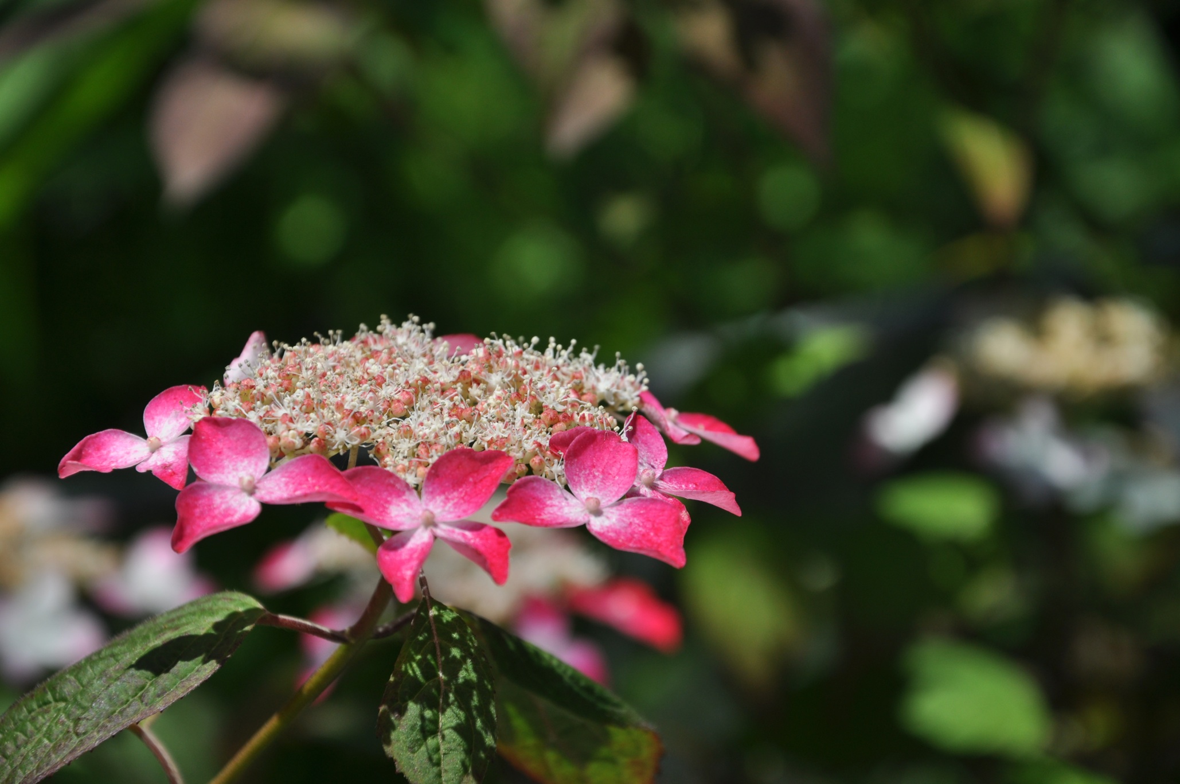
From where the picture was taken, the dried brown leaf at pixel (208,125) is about 36 cm away.
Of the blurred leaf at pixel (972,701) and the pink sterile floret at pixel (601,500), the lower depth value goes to the pink sterile floret.
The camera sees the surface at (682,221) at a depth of 47 cm.
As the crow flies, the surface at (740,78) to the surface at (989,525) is 19 cm.
